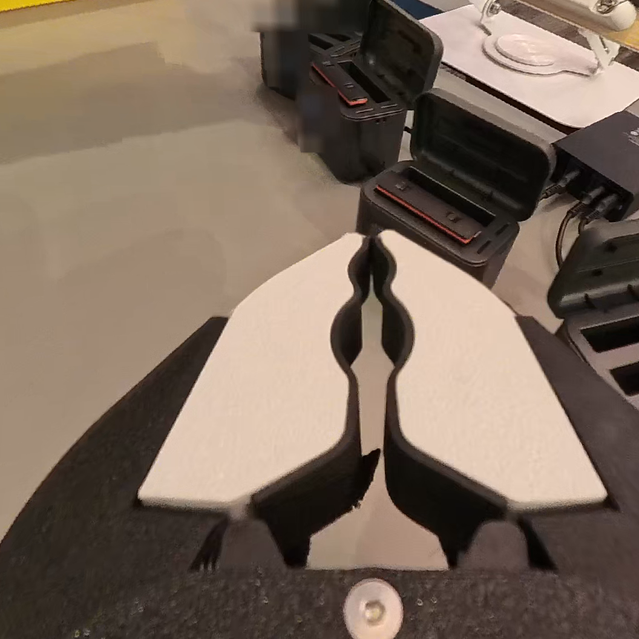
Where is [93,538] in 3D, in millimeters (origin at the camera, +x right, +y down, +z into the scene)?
(-27, 26, 66)

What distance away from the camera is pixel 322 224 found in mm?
294

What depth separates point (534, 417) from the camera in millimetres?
73

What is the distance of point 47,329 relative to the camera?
0.804 feet

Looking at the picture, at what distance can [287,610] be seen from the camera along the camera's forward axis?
0.05 m

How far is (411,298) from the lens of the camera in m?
0.10

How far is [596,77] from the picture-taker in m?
0.42

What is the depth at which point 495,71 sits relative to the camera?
0.42 meters

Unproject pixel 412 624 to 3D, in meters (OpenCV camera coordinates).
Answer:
(0.010, 0.030, 0.051)

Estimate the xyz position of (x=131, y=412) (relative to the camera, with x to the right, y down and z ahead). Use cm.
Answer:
(-2.8, 1.3, 8.2)

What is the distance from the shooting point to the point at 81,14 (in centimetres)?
44.2

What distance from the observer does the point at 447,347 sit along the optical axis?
3.42 inches
